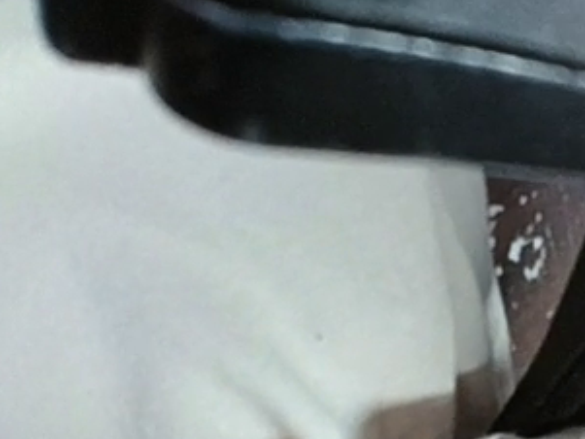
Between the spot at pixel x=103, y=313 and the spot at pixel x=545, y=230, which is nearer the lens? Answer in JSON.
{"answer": "spot at pixel x=103, y=313"}

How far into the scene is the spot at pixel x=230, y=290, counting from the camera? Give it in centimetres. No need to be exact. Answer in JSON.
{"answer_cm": 10}

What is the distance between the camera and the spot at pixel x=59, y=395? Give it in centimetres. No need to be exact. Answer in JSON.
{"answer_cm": 9}

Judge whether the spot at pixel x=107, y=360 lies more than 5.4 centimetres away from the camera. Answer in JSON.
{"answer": true}

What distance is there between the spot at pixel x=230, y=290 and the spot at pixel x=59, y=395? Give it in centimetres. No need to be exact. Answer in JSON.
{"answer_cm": 3}

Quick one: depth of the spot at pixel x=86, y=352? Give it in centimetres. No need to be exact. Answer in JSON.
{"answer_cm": 9}

